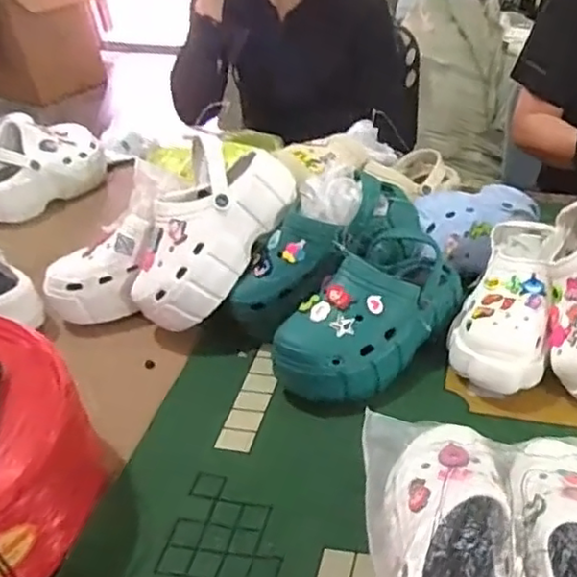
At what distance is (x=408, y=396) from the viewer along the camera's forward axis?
72.7 cm

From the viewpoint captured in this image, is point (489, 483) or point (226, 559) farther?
point (226, 559)

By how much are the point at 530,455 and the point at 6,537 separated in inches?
17.61

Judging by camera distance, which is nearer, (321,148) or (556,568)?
(556,568)

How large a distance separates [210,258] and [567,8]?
91.1 cm

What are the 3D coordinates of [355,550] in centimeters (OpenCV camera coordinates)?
(6.2, 24.6, 56.2)

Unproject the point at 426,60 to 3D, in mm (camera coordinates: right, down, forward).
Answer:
(548, -854, 2513)

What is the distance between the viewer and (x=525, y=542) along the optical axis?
0.44 metres

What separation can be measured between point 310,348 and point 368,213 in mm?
194

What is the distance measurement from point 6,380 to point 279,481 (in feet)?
0.87

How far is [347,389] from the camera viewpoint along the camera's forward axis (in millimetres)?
715

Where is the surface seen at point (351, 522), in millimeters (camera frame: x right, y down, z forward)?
(60, 226, 580)

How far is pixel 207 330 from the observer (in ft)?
2.82

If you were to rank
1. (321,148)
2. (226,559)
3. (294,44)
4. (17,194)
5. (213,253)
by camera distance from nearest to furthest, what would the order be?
(226,559)
(213,253)
(321,148)
(17,194)
(294,44)

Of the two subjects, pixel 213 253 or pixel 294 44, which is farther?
pixel 294 44

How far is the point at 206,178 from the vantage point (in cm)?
85.3

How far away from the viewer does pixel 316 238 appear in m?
0.80

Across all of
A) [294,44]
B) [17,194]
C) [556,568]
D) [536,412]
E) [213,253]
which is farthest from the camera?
[294,44]

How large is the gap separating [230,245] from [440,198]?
12.27 inches

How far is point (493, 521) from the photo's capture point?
1.454 ft

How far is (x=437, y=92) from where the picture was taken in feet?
8.20

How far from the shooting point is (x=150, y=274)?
84.9 centimetres

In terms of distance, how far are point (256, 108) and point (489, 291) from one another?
796mm
